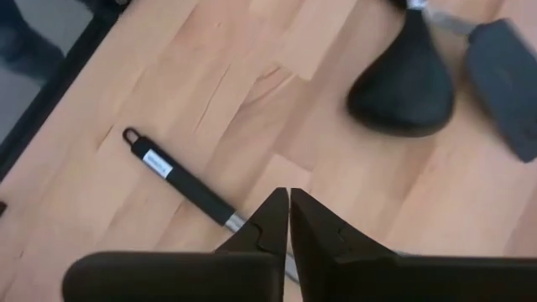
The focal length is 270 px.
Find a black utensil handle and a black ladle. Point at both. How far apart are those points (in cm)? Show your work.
Black utensil handle: at (146, 150), depth ≈ 23.9 cm
Black ladle: at (399, 101), depth ≈ 23.5 cm
Difference across the image ≈ 22.6 cm
Depth difference = 23.9 - 23.5 = 0.4 cm
Straight-line distance = sqrt(difference across the image^2 + depth difference^2) = sqrt(22.6^2 + 0.4^2) = 22.6 cm
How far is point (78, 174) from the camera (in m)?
0.248
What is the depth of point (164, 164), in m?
0.237
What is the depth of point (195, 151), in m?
0.257
